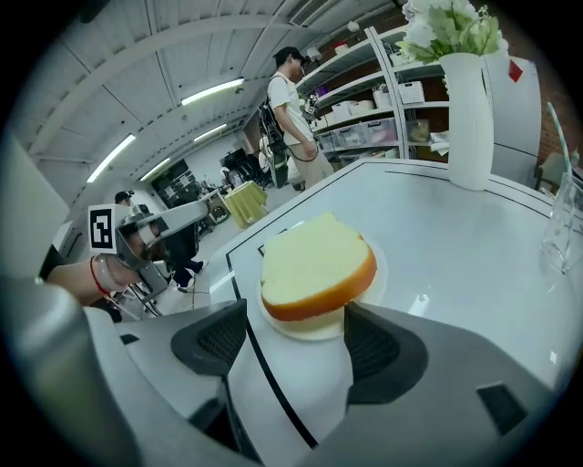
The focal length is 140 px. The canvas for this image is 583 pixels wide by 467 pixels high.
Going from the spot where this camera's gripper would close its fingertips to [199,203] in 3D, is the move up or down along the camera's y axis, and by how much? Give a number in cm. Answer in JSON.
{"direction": "up", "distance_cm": 9.9}

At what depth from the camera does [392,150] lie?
134.9cm

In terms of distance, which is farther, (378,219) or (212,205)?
(212,205)

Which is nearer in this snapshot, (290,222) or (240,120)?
(290,222)

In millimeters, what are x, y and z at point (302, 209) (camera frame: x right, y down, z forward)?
(21, -57, 307)

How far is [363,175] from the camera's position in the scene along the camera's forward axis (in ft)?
1.089

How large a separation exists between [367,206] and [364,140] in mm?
1998

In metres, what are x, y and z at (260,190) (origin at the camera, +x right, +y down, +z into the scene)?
(-0.517, -0.700, 2.073)

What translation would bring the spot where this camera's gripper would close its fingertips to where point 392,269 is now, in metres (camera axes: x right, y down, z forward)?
(0.114, -0.015, 0.022)

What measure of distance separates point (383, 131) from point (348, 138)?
555mm

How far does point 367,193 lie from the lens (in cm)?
25.6

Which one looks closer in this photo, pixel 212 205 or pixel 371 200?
pixel 371 200

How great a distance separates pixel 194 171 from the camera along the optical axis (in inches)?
177.05

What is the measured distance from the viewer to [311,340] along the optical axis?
109 mm

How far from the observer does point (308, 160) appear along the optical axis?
109.8cm

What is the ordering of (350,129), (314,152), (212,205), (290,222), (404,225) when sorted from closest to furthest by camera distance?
(404,225) < (290,222) < (314,152) < (350,129) < (212,205)

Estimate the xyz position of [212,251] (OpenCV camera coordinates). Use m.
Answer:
(-1.499, 0.310, 2.312)

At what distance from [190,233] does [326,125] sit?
2.629 m

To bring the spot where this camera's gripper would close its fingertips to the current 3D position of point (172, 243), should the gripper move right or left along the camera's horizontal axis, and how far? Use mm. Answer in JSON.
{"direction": "left", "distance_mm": 210}

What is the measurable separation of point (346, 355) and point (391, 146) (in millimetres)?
2130

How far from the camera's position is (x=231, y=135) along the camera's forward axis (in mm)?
4438

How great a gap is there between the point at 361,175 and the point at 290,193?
2.804m

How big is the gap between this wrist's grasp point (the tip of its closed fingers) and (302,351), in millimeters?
57

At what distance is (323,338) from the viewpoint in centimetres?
10.6

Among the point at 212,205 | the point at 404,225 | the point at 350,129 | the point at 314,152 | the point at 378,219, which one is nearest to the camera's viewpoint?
the point at 404,225

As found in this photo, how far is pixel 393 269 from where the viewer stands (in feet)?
0.417

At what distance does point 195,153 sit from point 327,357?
258.78 inches
